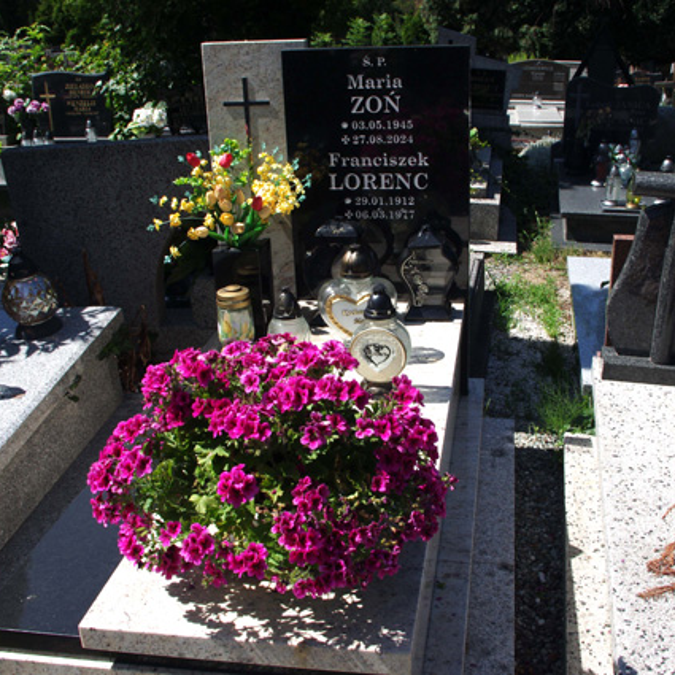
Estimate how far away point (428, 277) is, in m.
2.80
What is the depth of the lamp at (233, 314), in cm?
282.8
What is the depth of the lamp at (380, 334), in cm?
228.6
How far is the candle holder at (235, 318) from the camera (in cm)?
282.8
